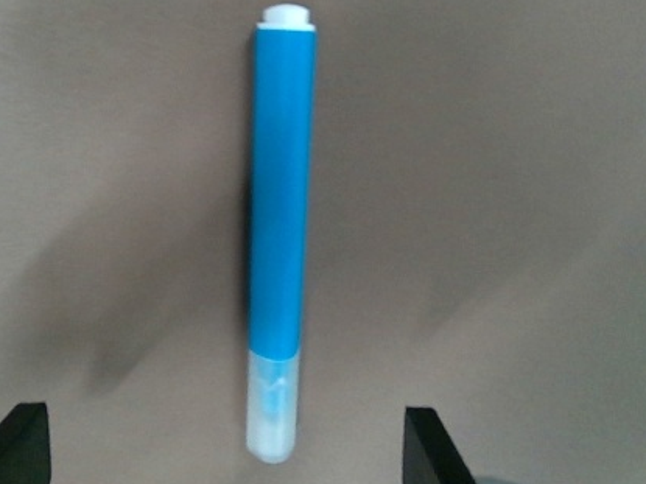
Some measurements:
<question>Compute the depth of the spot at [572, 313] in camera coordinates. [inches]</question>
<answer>8.7 inches</answer>
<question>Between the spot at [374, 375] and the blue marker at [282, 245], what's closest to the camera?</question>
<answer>the blue marker at [282, 245]</answer>
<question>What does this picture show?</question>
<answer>A blue marker with a translucent cap lies on a plain greyish-brown surface, with the dark tips of a gripper at the bottom edge.</answer>
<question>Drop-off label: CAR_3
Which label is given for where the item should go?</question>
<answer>The item should go to CAR_3.</answer>
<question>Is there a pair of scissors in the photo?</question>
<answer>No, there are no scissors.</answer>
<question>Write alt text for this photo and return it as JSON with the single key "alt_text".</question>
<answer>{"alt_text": "Blue marker with a clear cap on a plain greyish-brown surface, seen between two dark gripper tips"}</answer>
